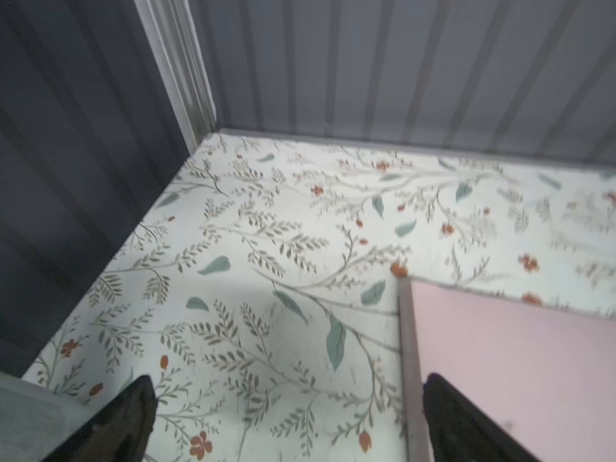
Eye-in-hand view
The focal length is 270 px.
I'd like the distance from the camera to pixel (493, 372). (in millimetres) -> 205mm
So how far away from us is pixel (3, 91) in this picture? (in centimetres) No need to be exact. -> 20cm
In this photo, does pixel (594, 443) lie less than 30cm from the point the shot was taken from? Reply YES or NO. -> YES
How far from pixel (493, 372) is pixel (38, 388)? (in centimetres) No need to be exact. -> 29cm
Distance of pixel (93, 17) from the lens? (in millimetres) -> 261mm
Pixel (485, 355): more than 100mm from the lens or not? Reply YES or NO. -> YES
